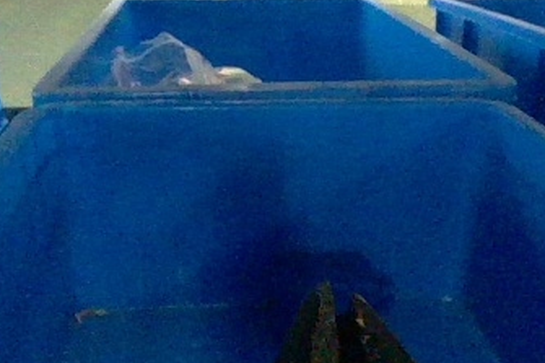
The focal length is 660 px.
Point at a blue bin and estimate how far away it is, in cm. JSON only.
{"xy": [353, 46], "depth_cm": 89.9}
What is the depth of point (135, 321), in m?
0.475
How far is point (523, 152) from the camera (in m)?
0.402
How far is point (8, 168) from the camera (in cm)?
35.3
